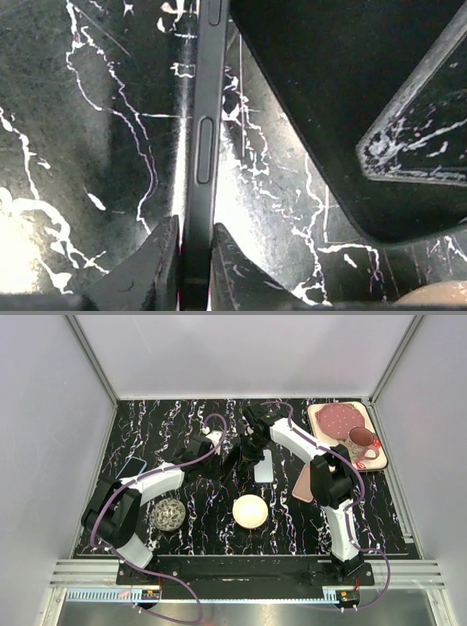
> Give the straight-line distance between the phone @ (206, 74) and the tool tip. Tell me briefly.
Estimated at 5.8 cm.
